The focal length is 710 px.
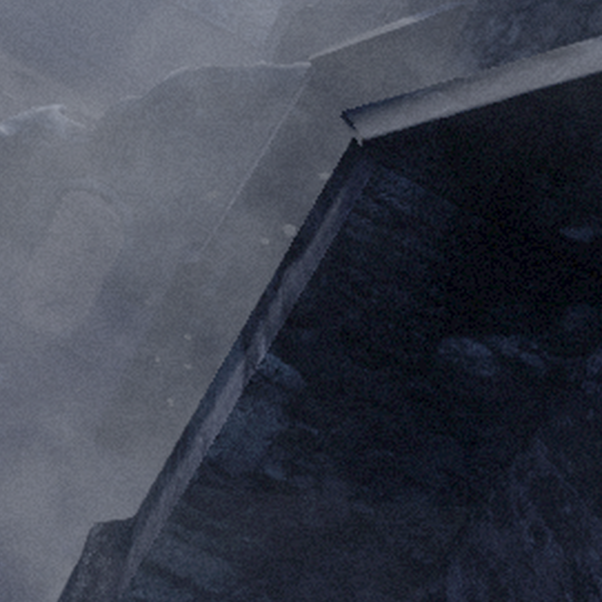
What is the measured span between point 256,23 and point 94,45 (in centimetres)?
840

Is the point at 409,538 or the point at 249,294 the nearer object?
the point at 409,538

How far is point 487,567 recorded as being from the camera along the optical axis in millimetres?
3023

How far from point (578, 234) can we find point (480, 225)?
14.1 inches

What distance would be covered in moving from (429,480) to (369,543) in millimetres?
388

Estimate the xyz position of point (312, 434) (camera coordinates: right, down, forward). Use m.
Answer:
(0.03, 0.51, 3.09)

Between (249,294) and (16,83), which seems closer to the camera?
(249,294)

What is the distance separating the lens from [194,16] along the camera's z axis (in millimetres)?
30974

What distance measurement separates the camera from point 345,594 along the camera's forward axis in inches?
135

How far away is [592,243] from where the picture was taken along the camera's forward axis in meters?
2.75

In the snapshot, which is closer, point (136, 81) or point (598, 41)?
point (598, 41)

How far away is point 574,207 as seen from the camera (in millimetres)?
2688

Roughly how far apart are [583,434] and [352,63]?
15.2 ft

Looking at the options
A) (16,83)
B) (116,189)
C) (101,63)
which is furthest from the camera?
(101,63)

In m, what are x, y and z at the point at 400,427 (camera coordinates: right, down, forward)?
(0.39, 0.47, 3.09)

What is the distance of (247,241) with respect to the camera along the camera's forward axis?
7288mm

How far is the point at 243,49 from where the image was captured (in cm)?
3190

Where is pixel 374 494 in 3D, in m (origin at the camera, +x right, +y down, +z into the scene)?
(0.29, 0.76, 3.23)

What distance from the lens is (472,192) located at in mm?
2641

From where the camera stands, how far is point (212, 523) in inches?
128

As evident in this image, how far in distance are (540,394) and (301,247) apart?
1127mm

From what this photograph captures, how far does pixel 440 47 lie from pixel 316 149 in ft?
5.06

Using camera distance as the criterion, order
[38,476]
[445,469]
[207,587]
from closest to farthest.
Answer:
[445,469] → [207,587] → [38,476]
